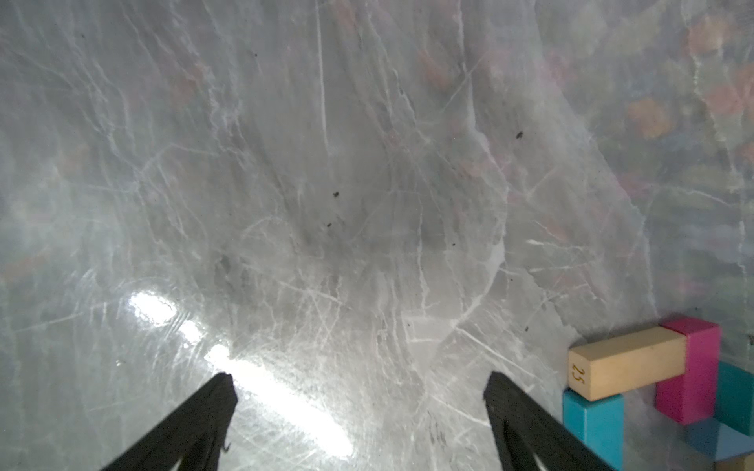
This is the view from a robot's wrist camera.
Question: In which direction and by how much should the end effector translate sideways to align with the light blue block at (x=593, y=420)? [centimeters] Round it.
Answer: right by 14

Question: If I want the fingers aimed exactly at the magenta block at (x=674, y=399), how do I shift them without going forward? [centimeters] Round it.
Answer: right by 21, down by 8

Question: How far apart are the jaw tips and the tan block at (x=621, y=364)? [centimeters] Round it. Number only.
Answer: 17

Question: Which direction, up or down in its own view, must the hand go to point right at the light blue block at (x=593, y=420)?
Answer: down

Question: how much further forward from the jaw tips to the light blue block at (x=593, y=420)
[centimeters] Round it. Number only.
Answer: 3

Question: Determine the axial distance between the fingertips and the magenta block at (x=674, y=399). [centimeters] Round it. Number only.
Answer: 5

